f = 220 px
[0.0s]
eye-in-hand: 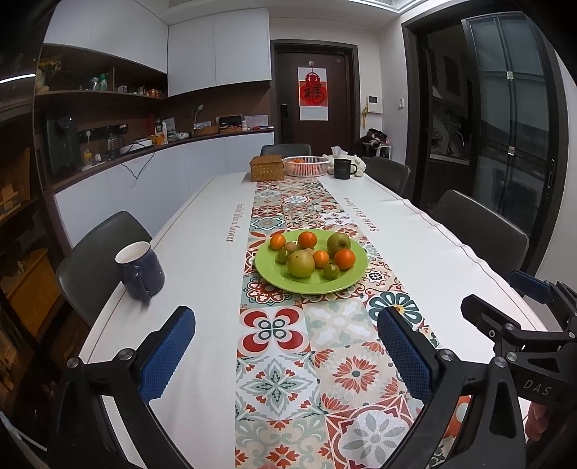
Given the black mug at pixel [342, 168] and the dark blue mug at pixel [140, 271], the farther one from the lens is the black mug.
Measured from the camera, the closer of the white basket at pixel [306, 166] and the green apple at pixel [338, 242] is the green apple.
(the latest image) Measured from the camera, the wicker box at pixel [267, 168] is 1.02 meters away.
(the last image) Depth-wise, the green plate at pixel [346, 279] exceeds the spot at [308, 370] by 0.12 meters.
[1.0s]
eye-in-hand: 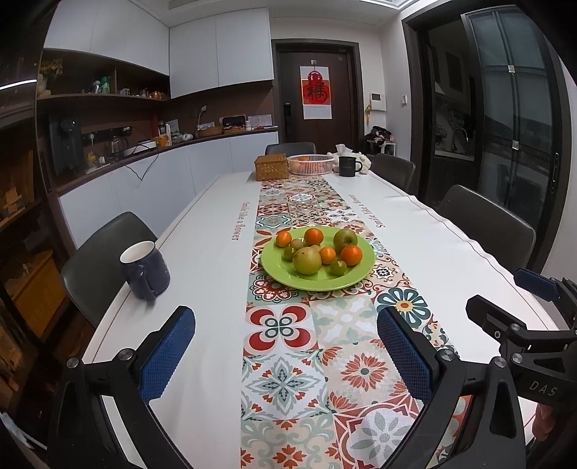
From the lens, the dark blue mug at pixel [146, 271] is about 0.34 meters away.
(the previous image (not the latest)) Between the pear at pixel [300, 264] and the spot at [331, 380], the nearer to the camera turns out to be the spot at [331, 380].
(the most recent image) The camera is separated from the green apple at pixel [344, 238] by 0.42 meters.
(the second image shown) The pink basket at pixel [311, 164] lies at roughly 1.05 meters from the camera.
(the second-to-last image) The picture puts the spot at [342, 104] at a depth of 2.19 meters.
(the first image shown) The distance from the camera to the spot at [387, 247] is 0.49 meters.
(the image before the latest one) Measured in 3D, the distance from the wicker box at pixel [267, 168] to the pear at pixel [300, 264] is 0.77 meters.
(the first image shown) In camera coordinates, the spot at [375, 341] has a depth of 0.27 meters.
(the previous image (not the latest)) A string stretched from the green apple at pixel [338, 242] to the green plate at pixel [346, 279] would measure 0.09 meters.
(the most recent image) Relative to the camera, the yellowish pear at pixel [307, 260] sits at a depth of 0.37 meters.
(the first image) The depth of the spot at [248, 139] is 1.93 meters.
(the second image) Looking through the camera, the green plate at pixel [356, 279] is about 0.35 meters away.
